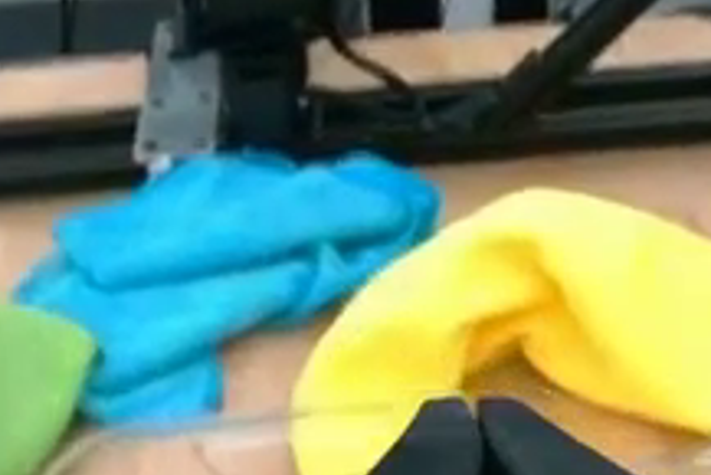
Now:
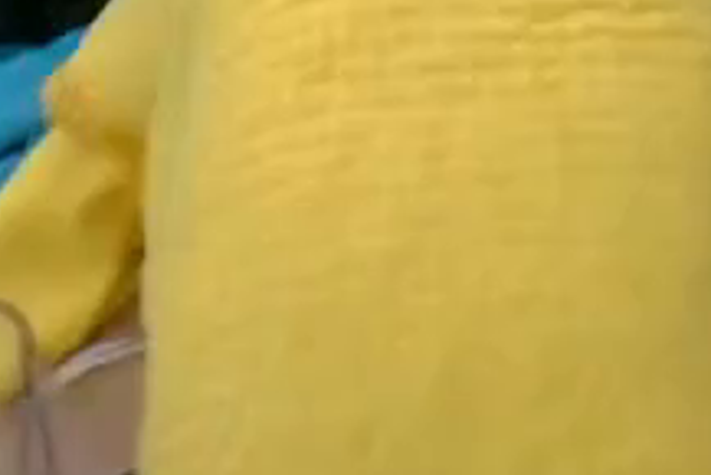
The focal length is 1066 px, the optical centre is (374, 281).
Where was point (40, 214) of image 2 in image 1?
[410, 332]
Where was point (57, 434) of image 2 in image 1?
out of view
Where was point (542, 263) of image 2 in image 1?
out of view
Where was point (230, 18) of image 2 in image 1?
moved
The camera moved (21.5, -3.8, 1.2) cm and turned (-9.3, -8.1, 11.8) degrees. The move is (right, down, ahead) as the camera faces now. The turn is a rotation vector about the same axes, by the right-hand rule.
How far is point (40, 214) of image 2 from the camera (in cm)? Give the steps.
Match in image 1: (410, 332)
Lens distortion: small
Corrected for the turn = (410, 332) rotated by (9.3, 8.1, -11.8) degrees = (554, 134)
Disparity in x = 554 − 40 = 514 px
Pixels from centre = 554 − 374 = 180 px
Depth = (focal length × move right − pixels from centre × move ahead) ÷ disparity = (1066 × 21.5 − 180 × 1.2) ÷ 514 = (22919 − 216) ÷ 514 = 22703 ÷ 514 = 44.2 cm
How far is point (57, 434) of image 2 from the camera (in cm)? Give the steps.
Match in image 1: out of view, so can't triangulate
Estimated depth ≈ 45.7 cm
